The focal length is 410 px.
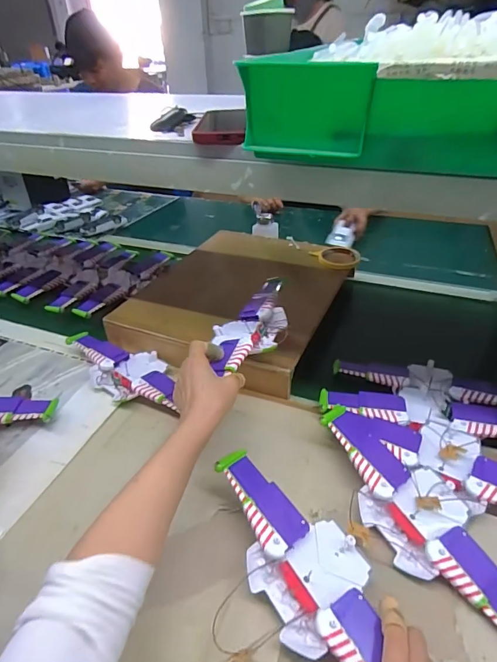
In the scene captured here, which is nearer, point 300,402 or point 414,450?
point 414,450

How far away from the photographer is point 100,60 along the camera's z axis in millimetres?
1502

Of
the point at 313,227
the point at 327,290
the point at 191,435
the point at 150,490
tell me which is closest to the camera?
the point at 150,490

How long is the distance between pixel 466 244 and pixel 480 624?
2.878 feet

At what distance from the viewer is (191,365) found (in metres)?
0.50

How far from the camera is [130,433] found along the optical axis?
0.60 m

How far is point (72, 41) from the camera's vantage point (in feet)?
4.62

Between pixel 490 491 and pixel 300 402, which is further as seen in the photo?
pixel 300 402

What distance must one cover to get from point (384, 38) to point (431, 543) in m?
0.53

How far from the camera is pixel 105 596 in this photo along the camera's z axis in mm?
308

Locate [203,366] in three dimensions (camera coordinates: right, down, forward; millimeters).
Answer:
(-54, 43, 496)

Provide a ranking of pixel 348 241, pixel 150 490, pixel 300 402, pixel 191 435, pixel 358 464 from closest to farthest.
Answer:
pixel 150 490 < pixel 191 435 < pixel 358 464 < pixel 300 402 < pixel 348 241

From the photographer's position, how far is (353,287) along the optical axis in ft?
3.12

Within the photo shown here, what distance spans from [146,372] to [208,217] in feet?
2.62

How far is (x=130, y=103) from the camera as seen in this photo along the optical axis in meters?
1.33

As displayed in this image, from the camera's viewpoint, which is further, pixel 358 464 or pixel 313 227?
pixel 313 227

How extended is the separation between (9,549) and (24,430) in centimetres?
17.9

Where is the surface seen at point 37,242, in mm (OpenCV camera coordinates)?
(-583, -244, 1136)

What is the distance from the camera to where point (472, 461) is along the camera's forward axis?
0.49 meters

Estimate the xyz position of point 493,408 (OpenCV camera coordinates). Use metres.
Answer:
(0.345, 0.108, 0.578)

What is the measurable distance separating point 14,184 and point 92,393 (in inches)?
41.78

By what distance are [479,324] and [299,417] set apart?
568 millimetres

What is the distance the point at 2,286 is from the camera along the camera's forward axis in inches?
36.36
